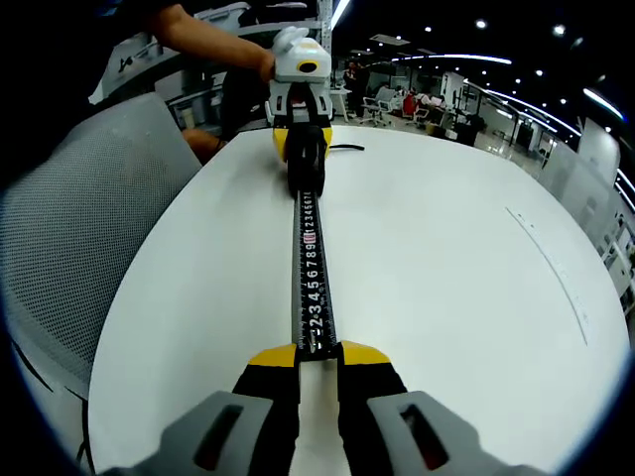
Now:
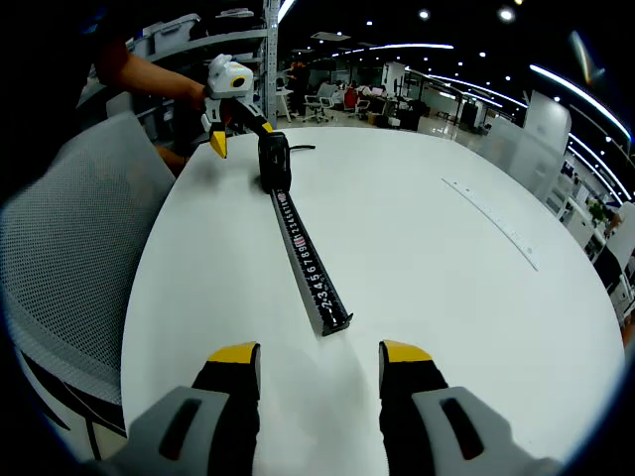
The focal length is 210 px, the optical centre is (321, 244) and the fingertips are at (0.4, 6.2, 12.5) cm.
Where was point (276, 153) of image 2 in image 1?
[305, 145]
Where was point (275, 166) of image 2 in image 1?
[303, 161]
